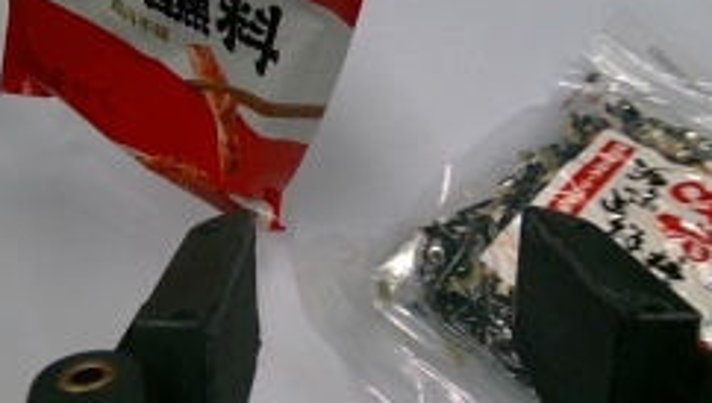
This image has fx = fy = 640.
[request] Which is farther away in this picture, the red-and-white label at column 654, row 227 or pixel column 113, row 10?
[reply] The red-and-white label at column 654, row 227
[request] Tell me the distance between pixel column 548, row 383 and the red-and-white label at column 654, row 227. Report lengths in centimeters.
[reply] Around 22.3 cm
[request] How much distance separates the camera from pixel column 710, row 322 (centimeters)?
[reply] Around 25.5 cm
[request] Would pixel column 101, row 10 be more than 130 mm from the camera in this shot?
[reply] Yes
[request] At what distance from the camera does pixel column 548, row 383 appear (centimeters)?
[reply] Around 8.8 cm
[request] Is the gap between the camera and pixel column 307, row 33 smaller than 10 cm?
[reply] No
